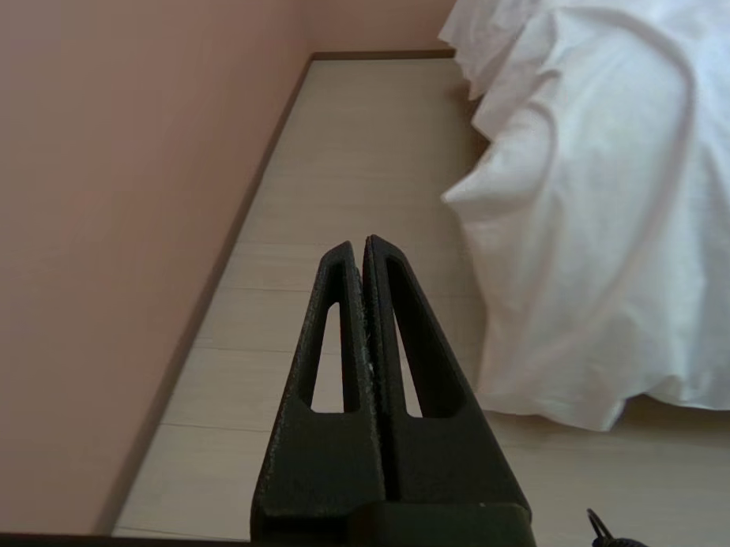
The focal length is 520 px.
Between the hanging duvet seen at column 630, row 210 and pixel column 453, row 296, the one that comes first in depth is the hanging duvet seen at column 630, row 210.
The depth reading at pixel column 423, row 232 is 142.0 centimeters.
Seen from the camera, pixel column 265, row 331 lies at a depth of 110.5 centimeters.
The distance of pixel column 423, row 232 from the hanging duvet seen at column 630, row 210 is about 77.3 centimeters.
